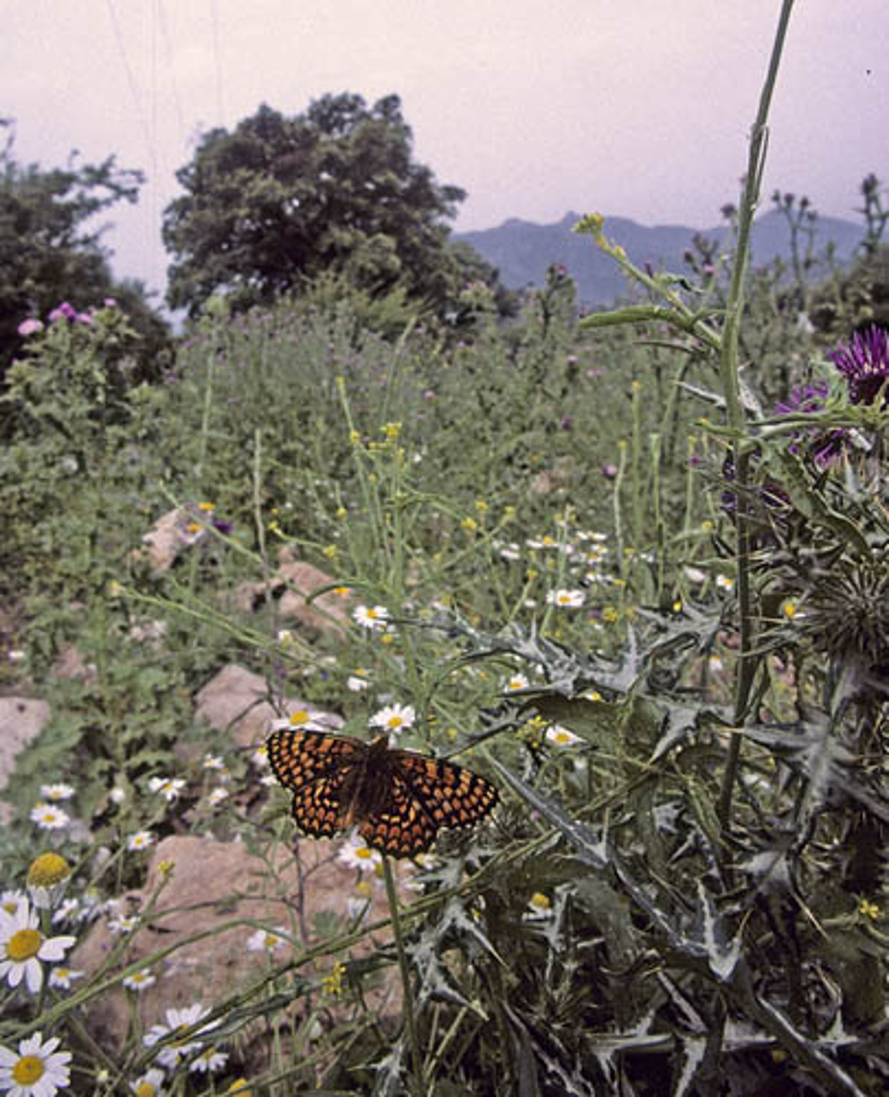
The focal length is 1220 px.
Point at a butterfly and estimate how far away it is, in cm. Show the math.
Position in the image: (376, 790)
Edges: (268, 760), (486, 815)
Apparent span = √((486 − 268)² + (815 − 760)²) = 225 px
Real span ≈ 5.1 cm
Depth = focal length × real span ÷ apparent span = 1220 × 5.1 ÷ 225 = 27.7 cm
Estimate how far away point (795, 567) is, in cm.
24.5
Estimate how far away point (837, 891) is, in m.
0.261
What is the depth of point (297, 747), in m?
0.295
